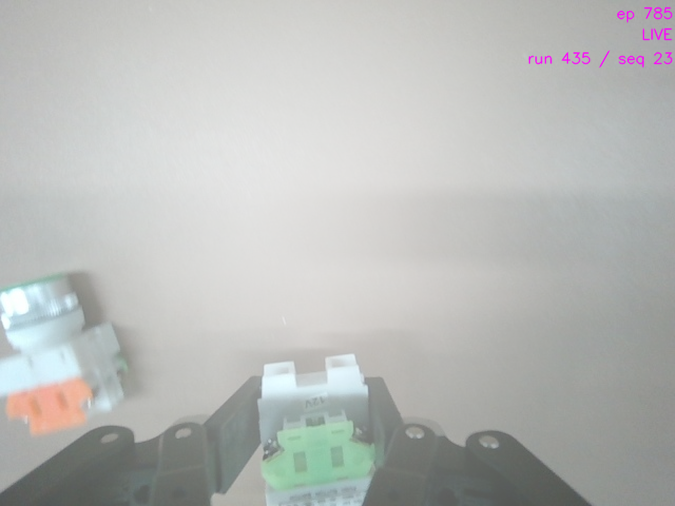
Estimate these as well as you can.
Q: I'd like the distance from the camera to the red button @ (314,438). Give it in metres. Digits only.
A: 0.129
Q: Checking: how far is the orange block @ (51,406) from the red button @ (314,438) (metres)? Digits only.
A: 0.115
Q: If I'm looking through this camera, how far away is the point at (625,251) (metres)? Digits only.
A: 0.179
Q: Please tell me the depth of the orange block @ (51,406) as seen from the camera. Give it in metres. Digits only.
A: 0.164
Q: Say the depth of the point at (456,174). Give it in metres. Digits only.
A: 0.175
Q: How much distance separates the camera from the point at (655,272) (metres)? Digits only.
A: 0.181
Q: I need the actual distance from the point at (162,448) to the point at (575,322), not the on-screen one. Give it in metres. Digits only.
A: 0.174
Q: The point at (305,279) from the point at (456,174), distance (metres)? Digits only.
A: 0.080
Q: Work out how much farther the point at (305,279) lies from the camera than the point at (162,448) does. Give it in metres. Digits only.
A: 0.080
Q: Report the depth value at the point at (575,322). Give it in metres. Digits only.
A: 0.185
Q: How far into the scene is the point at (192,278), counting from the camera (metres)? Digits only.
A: 0.183
